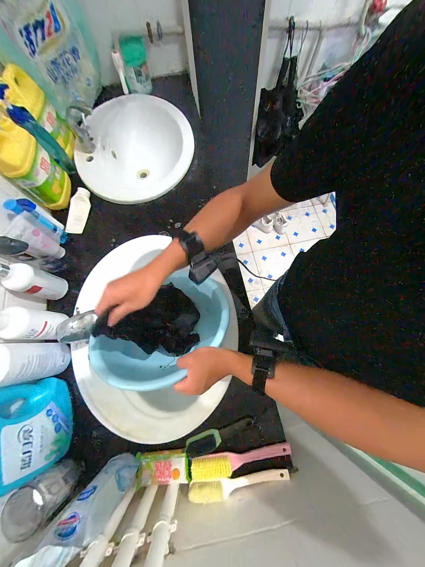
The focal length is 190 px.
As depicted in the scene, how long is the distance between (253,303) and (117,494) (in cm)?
111.8

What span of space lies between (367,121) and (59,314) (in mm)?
723

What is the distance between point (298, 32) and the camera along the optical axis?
0.773m

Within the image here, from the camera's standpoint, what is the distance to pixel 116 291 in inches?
12.13

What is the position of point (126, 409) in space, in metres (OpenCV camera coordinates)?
(-0.210, 0.306, 0.452)

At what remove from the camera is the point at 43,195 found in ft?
1.870

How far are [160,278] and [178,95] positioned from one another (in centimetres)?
113.1

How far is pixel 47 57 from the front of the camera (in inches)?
23.67

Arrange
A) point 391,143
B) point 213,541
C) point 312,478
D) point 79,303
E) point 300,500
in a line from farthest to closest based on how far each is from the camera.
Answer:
point 79,303, point 312,478, point 300,500, point 213,541, point 391,143

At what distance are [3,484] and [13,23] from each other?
3.565 feet

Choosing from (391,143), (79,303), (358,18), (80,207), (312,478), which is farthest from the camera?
(358,18)

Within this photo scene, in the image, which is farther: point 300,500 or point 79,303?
point 79,303

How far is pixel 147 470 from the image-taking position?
40.3cm

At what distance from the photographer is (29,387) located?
41.0cm

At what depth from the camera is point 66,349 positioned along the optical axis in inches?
19.27

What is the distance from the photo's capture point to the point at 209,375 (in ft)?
1.072

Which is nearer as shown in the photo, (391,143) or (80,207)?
(391,143)

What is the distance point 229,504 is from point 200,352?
1.055ft

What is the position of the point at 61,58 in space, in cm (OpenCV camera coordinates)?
(-50.8, -75.7, 62.7)

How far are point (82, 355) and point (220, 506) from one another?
1.478ft

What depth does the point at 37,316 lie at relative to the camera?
1.480ft

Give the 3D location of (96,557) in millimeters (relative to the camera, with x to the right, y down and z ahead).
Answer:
(-181, 428, 291)

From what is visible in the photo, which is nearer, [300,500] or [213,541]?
[213,541]
